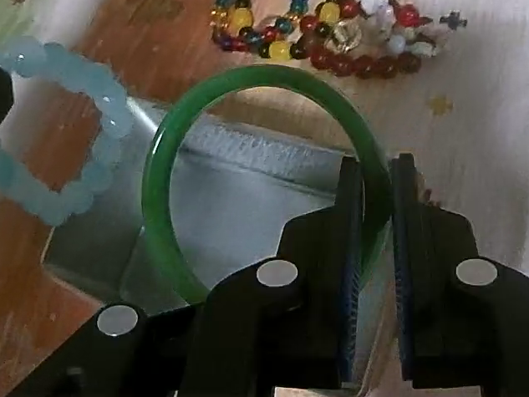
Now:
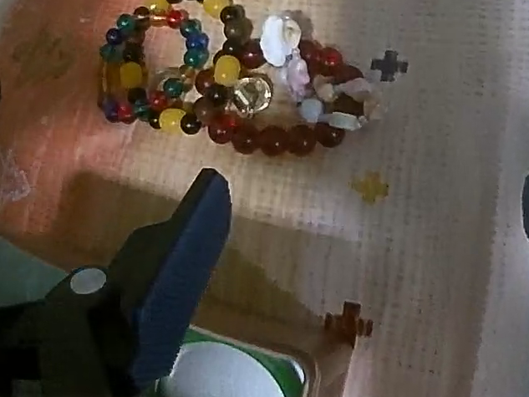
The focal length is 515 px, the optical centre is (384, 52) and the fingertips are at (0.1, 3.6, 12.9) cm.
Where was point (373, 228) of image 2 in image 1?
[441, 134]
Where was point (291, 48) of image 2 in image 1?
out of view
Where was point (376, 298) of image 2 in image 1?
[444, 185]
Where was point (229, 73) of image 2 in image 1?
[332, 15]
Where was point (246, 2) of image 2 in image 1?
out of view
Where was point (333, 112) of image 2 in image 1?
[415, 43]
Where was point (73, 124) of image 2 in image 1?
[185, 52]
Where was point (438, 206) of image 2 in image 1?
[492, 121]
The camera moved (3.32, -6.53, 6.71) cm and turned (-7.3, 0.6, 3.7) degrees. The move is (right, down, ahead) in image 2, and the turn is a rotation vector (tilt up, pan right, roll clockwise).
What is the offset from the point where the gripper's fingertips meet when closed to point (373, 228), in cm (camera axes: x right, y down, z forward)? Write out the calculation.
Same point in image 1: (441, 134)
Lens distortion: small
Corrected for the turn = (441, 134) rotated by (7.3, -0.6, -3.7) degrees = (438, 64)
Parallax in y = 64 - 228 = -164 px
Pixels from centre = 64 - 52 = 12 px
Depth = (focal length * move down - pixels from centre * move ahead) / parallax = (515 * (-6.53) - 12 * 6.71) / (-164) = (-3362.95 - 80.52) / (-164) = -3443.47 / (-164) = 21.0 cm
Right of the camera ~ -0.4 cm
Down from the camera ~ 7.5 cm
Offset = (right, down, depth) - fingertips = (-0.4, 7.5, 21.0) - (0.1, 3.6, 12.9) = (-0.5, 3.9, 8.1) cm
Between the fingers? no
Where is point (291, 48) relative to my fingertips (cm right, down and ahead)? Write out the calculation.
Same point in image 1: out of view, so can't triangulate
Depth by eye ~ 22.2 cm
Right of the camera = (x - centre x) * depth / focal length = (291 - 384) * 22.2 / 515 = -4.0 cm
Down from the camera = (y - centre y) * depth / focal length = (48 - 52) * 22.2 / 515 = -0.2 cm
Offset = (right, down, depth) - fingertips = (-4.0, -0.2, 22.2) - (0.1, 3.6, 12.9) = (-4.1, -3.8, 9.3) cm
Between the fingers? no
